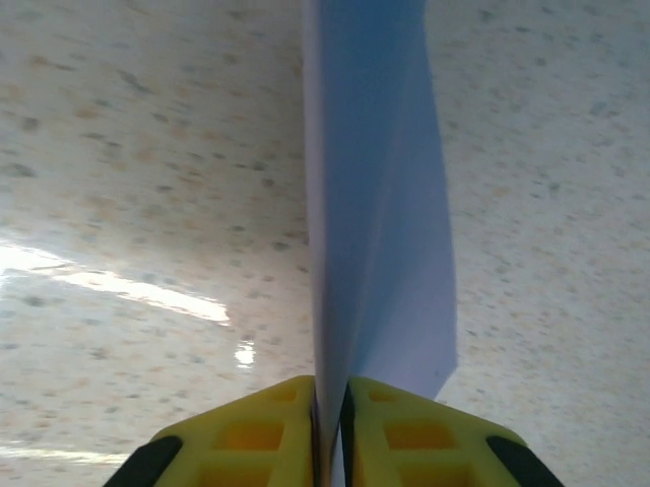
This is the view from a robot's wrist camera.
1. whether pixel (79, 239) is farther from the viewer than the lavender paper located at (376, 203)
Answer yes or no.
No
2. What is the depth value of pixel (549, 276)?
17.5 cm
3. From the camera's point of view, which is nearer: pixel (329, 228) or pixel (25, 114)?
Pixel (25, 114)
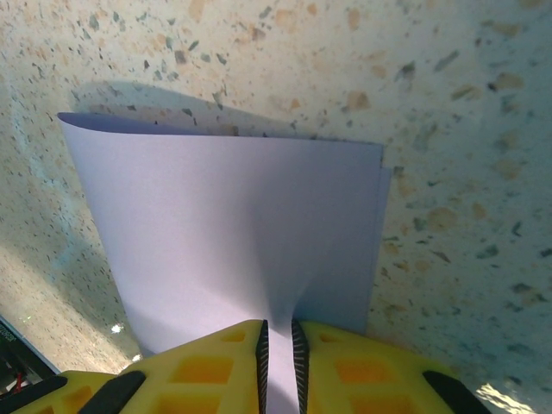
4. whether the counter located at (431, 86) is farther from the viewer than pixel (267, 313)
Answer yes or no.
No
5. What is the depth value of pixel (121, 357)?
19.4 cm
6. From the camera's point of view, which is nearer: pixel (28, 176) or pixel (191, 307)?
Pixel (191, 307)
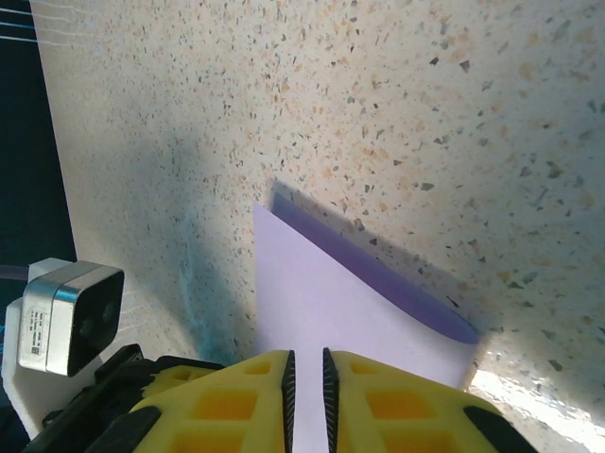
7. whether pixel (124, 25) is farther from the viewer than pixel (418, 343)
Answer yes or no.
Yes
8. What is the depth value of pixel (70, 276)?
16.9 cm
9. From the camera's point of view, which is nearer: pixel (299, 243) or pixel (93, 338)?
Pixel (299, 243)
